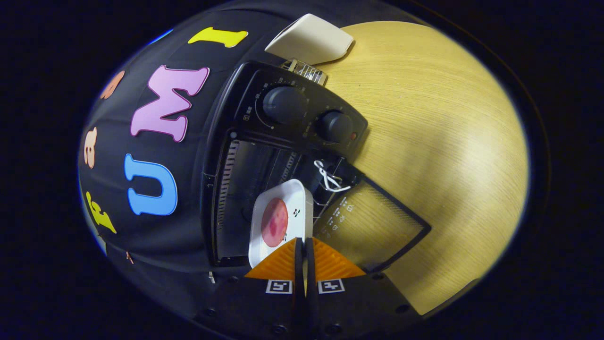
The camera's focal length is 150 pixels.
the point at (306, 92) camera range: 12.8 centimeters
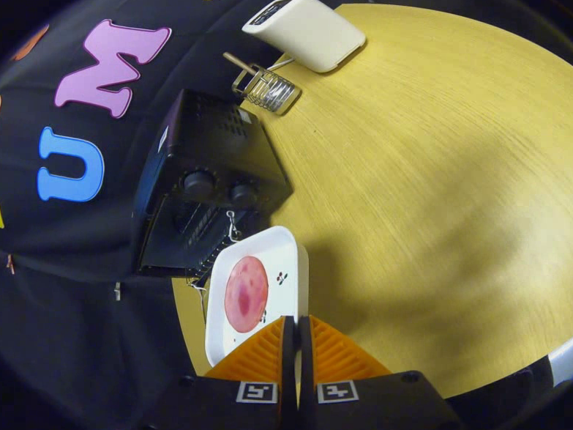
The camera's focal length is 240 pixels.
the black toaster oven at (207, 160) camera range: 26.1 centimeters
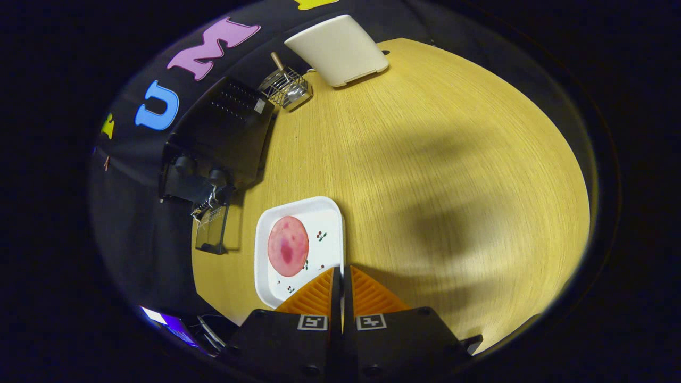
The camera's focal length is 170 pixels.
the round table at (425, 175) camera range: 15.7 centimeters
